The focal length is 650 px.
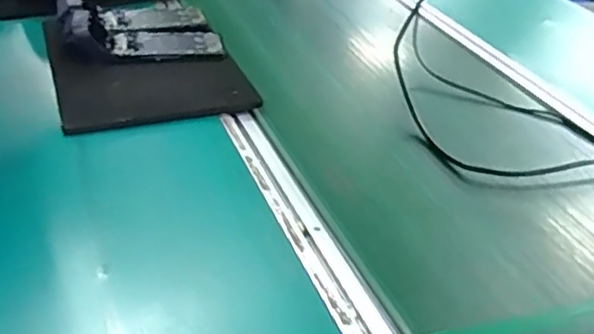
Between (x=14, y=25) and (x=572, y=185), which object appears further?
(x=14, y=25)

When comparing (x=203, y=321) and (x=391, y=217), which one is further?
(x=203, y=321)

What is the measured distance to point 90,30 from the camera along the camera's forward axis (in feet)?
2.807

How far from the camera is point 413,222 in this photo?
0.758 metres

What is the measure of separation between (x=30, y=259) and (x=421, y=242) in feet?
1.893

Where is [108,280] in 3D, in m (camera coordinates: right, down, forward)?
(-0.284, 0.171, 0.954)

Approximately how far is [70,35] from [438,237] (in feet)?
1.742

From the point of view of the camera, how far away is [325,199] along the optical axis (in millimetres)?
806

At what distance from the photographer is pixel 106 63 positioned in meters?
0.839

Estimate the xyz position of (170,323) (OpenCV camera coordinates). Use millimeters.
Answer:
(-197, 243, 989)

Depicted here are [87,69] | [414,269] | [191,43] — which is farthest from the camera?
[191,43]

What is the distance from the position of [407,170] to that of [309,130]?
5.18 inches

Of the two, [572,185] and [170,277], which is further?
[170,277]

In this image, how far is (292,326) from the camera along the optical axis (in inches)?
36.98

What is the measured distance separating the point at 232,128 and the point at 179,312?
13.71 inches

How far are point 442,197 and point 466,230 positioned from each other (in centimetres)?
4.9

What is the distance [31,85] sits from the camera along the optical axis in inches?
33.51

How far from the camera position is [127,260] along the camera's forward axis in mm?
929

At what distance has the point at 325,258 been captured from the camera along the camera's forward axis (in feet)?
2.130

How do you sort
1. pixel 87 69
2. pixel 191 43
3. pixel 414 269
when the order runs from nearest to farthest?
pixel 414 269, pixel 87 69, pixel 191 43

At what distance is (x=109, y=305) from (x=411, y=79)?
0.565 metres

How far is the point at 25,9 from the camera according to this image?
98.2 cm

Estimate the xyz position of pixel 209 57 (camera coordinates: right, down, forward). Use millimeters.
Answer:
(-124, -152, 911)
